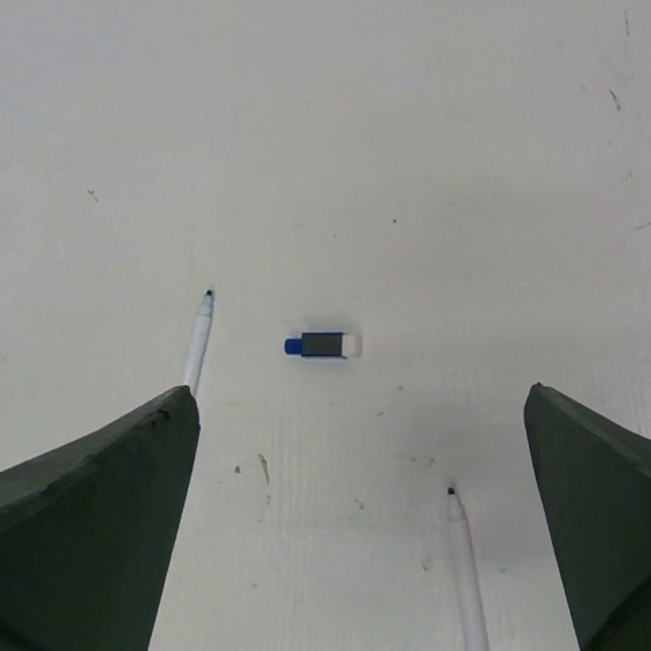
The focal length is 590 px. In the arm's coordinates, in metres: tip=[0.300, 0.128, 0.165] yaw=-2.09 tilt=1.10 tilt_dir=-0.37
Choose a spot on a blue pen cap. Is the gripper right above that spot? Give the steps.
Blue pen cap: at (322, 345)
Where the gripper would land: (452, 422)
Error right in the image ≈ -0.066 m
Error up in the image ≈ 0.041 m
Image right, in the arm's axes = (cos(yaw), sin(yaw)) = (cos(-2.09), sin(-2.09)) = (-0.496, -0.868)
Image up, in the arm's axes = (-sin(yaw), cos(yaw)) = (0.868, -0.496)
Move = error right * image right + error up * image up = -0.066 * (-0.496, -0.868) + 0.041 * (0.868, -0.496) = (0.068, 0.037) m
Target = tip + move = (0.300, 0.128) + (0.068, 0.037) = (0.368, 0.165) m
Distance to move = sqrt(0.068^2 + 0.037^2) = 0.077 m
Lined up (within 0.02 m)? 0.077 >= 0.02, so no
